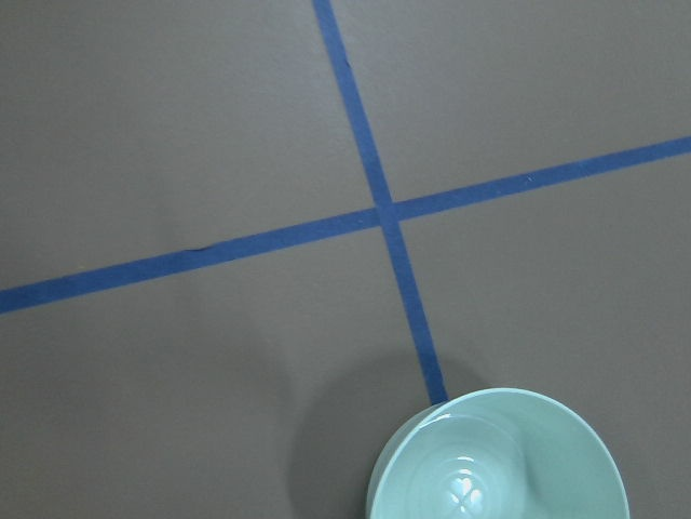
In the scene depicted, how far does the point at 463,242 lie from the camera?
10.62 inches

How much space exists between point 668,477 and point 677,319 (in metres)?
0.09

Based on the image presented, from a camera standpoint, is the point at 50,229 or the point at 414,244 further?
the point at 414,244

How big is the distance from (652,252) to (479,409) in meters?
0.15

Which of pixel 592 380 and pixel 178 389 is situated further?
pixel 592 380

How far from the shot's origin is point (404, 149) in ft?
0.88

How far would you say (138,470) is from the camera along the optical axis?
0.734ft

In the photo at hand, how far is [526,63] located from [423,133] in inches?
3.15

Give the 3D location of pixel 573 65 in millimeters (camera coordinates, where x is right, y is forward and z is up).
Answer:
(136, 298, 117)

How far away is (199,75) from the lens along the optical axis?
25.0 cm

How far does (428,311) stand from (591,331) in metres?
0.10

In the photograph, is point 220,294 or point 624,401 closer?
point 220,294

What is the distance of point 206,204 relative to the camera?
0.799 feet

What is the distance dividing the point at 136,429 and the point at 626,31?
356 mm

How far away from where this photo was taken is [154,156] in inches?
9.49

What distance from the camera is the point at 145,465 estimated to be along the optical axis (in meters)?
0.22

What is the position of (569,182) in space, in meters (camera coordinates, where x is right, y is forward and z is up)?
(0.129, 0.288, 0.046)

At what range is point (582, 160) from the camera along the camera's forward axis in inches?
11.49

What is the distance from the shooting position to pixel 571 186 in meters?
0.29

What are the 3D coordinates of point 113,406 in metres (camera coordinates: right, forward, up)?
(-0.104, 0.225, -0.065)
